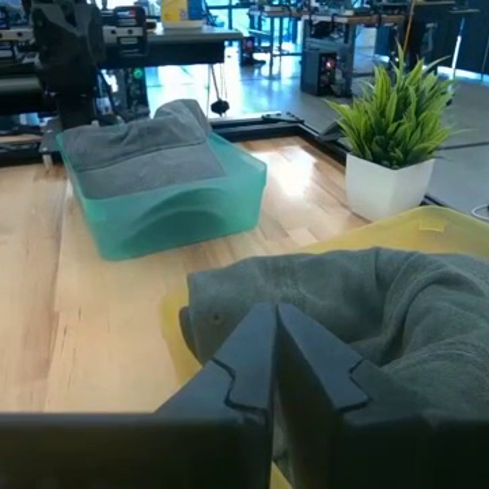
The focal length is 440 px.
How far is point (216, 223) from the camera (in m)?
0.450
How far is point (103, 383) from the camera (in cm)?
29.5
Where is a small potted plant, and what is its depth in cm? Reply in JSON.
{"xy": [393, 127], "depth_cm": 42.8}
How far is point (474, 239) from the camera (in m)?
0.335
